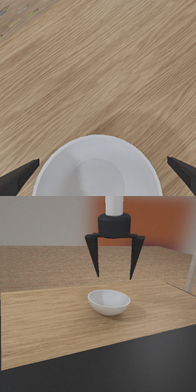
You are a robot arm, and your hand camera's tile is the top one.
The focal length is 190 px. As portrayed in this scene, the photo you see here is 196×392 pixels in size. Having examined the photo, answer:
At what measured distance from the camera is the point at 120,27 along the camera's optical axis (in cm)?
25.0

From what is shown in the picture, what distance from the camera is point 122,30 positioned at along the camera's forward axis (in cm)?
24.9

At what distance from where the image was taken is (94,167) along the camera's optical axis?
0.711ft

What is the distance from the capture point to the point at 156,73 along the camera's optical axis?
0.242 meters

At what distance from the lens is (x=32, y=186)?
21.4 centimetres

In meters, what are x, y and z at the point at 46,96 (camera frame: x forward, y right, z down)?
(0.230, -0.063, -0.002)

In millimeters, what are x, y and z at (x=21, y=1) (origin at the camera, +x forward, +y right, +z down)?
(895, -367, -465)

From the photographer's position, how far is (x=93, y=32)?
0.246 m

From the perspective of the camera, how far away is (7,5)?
0.889 meters

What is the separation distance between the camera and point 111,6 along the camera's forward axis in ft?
0.832

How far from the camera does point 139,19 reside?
25.3 centimetres

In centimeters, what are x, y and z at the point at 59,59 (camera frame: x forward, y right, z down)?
(23.8, -4.9, -4.9)
